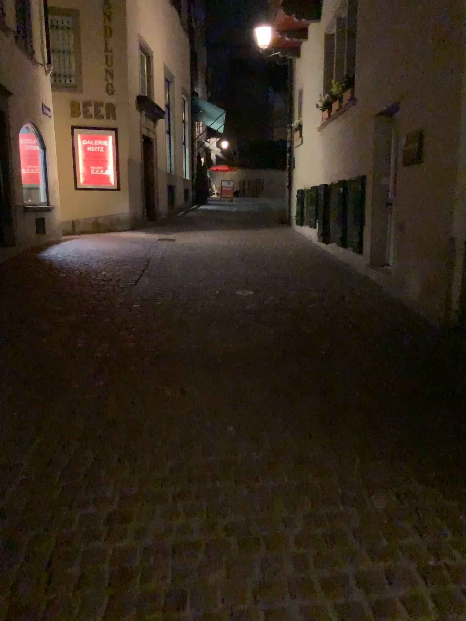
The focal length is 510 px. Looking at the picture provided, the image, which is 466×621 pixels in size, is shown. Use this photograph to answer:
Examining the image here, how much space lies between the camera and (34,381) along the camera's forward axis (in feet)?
10.9

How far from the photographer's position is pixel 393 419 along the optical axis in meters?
2.74

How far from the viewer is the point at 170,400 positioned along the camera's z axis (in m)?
3.06

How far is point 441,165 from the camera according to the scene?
14.3 ft

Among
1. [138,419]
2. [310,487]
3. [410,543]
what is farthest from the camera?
[138,419]

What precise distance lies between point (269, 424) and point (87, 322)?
2.45 m

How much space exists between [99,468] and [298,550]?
1.02m

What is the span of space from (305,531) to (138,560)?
0.61 m

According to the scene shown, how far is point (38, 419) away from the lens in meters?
2.83

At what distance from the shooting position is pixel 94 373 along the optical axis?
11.4 ft

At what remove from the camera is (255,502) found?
2.07 meters

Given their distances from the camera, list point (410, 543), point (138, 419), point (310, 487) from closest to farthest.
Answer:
point (410, 543) → point (310, 487) → point (138, 419)

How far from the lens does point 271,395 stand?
310cm

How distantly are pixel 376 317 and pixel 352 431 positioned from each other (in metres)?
2.14

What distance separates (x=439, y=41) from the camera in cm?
413

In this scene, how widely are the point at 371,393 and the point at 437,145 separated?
2445 millimetres

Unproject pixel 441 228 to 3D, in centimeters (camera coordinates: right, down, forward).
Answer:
(181, -65, 445)

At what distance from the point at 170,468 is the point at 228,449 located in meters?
0.31

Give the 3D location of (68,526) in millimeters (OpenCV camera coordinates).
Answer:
(-632, 858, 1979)

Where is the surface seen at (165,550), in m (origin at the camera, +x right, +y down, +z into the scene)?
(-0.24, 0.88, 1.82)

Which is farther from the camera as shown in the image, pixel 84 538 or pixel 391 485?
pixel 391 485

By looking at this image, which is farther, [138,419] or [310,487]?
[138,419]
